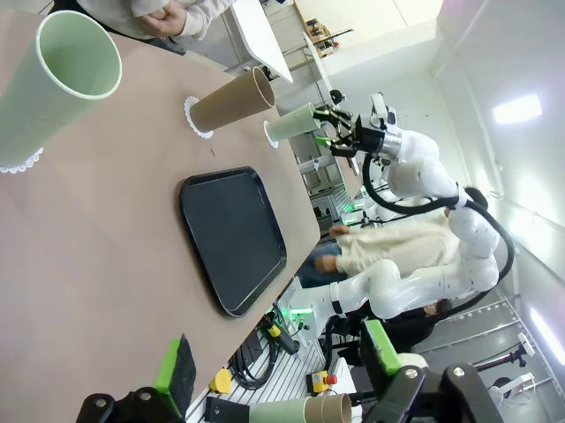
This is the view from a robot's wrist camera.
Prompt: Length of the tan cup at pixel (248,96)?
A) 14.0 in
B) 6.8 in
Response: B)

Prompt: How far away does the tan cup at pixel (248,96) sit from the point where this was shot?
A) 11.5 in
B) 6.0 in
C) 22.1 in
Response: C)

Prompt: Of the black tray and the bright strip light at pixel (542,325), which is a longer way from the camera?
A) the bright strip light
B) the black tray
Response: A)

